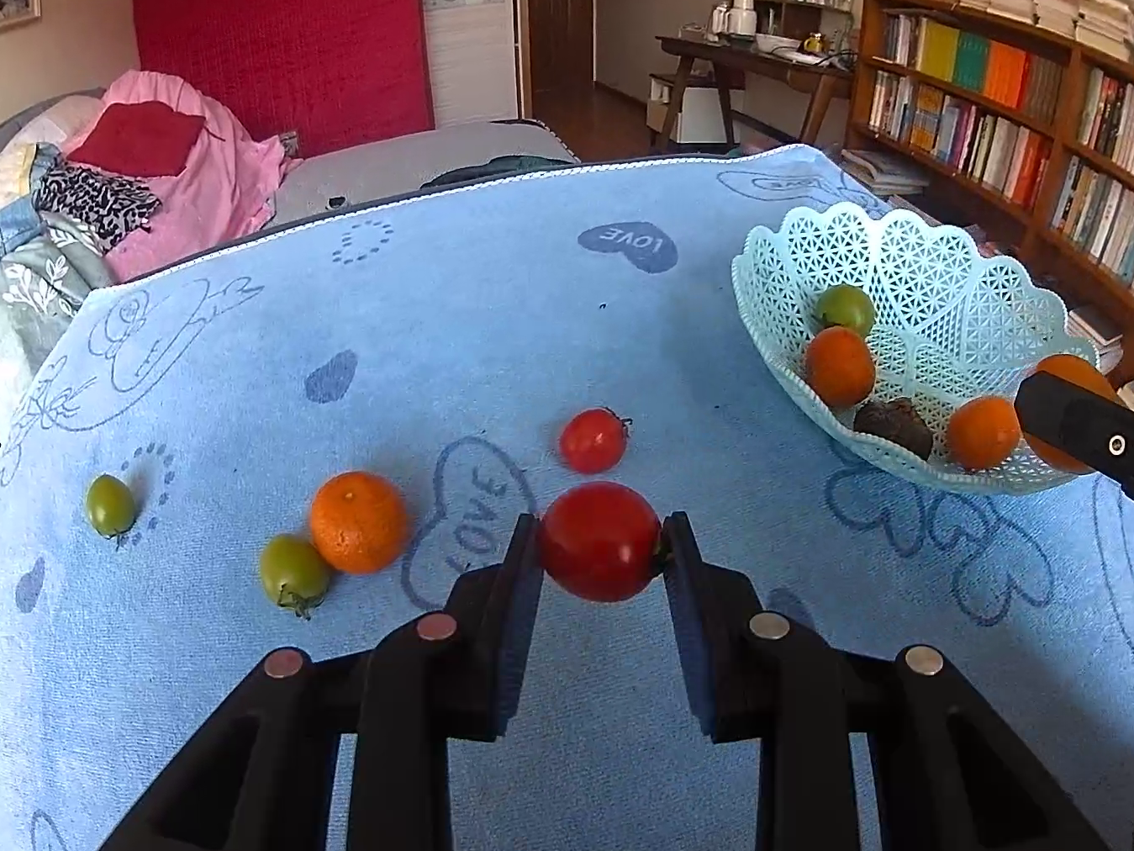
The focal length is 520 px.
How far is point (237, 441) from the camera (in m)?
0.216
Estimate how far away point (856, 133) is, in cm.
148.9
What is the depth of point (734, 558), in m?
0.190
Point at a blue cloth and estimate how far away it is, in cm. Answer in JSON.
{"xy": [423, 344], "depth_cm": 27.3}
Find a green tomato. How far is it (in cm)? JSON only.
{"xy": [292, 571], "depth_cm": 15.4}
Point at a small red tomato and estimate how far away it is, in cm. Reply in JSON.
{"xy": [600, 533], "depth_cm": 10.9}
